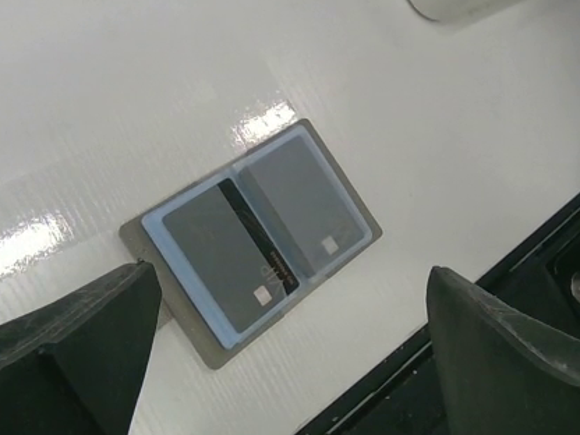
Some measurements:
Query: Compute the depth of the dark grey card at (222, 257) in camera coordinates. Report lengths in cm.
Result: About 33.9 centimeters.
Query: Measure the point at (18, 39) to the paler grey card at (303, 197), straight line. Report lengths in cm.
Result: About 19.8 centimeters.
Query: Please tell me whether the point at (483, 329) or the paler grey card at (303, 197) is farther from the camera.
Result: The paler grey card at (303, 197).
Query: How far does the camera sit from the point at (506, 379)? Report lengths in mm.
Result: About 87 millimeters.
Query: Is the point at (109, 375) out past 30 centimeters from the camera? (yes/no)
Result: No.
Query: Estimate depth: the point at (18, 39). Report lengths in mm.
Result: About 323 millimeters.
